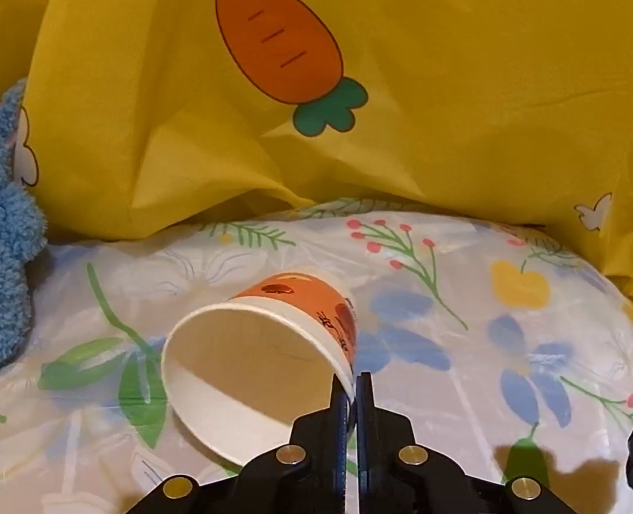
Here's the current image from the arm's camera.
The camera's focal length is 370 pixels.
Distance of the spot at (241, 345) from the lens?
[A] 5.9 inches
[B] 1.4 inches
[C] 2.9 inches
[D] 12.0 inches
[A] 5.9 inches
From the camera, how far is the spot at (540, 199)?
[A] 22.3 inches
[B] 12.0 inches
[B] 12.0 inches
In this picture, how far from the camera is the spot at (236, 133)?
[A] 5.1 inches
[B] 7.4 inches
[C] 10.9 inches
[C] 10.9 inches
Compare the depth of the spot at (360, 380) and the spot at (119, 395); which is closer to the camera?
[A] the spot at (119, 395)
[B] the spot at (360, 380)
[B] the spot at (360, 380)
